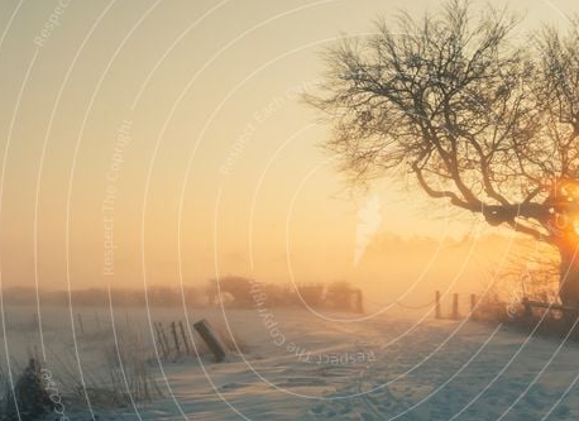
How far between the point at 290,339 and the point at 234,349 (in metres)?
3.32

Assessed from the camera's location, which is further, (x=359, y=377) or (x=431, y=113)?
(x=431, y=113)

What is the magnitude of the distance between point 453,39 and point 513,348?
10354mm

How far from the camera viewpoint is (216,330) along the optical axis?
16603mm

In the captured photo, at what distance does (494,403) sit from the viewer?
28.7 ft

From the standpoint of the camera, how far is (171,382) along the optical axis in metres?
11.4

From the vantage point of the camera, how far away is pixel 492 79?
2074 cm

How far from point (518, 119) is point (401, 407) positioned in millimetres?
13776

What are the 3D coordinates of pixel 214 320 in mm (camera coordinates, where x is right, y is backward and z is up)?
(-2317, -21892, -3432)

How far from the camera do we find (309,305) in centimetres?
3067

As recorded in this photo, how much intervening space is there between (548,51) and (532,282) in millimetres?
6742

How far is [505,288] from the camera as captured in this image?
72.2 feet

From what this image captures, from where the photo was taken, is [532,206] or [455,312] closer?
[532,206]

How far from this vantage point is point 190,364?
13869mm

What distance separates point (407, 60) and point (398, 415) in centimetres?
1512

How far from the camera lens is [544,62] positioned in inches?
759

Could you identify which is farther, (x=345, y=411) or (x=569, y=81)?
(x=569, y=81)

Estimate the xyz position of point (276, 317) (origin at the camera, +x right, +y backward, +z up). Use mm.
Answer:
(-471, -25463, -3928)

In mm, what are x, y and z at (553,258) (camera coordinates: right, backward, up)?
(8125, -20773, -1457)

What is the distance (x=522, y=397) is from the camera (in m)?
8.95

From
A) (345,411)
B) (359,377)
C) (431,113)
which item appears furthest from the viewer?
(431,113)

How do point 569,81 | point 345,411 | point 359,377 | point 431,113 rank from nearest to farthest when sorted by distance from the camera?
point 345,411 < point 359,377 < point 569,81 < point 431,113

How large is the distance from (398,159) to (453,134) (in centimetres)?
210
